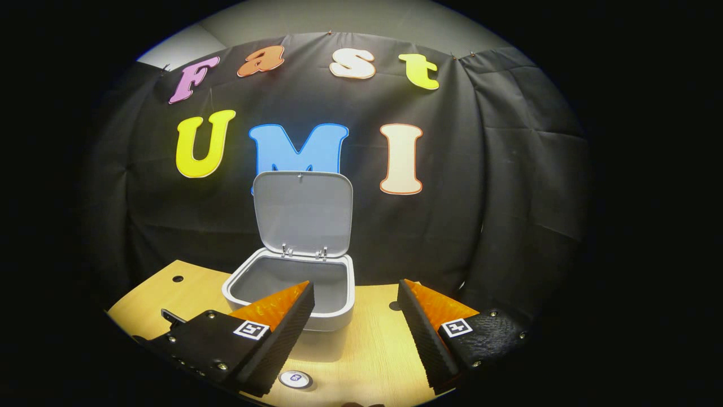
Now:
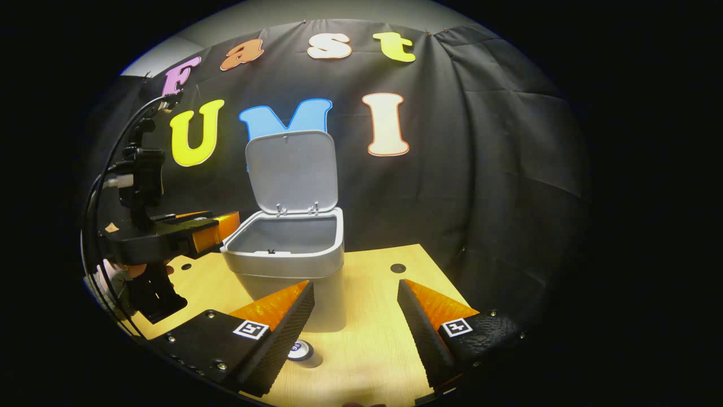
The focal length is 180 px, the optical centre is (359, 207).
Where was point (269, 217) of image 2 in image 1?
[273, 256]
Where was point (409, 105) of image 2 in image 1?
[427, 140]
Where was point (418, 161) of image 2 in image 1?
[429, 200]
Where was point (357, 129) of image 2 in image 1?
[372, 162]
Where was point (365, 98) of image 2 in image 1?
[383, 128]
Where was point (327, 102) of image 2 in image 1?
[343, 129]
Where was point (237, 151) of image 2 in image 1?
[243, 170]
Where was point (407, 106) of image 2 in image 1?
[425, 141]
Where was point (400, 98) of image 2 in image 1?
[419, 131]
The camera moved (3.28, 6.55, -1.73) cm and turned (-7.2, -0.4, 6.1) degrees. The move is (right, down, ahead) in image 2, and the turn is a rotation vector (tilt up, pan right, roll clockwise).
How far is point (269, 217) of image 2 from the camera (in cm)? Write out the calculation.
Same point in image 1: (273, 256)
Lens distortion: too large to triangulate
Estimated depth ≈ 36.6 cm
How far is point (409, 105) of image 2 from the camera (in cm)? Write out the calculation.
Same point in image 1: (427, 140)
Lens distortion: too large to triangulate
Estimated depth ≈ 58.6 cm
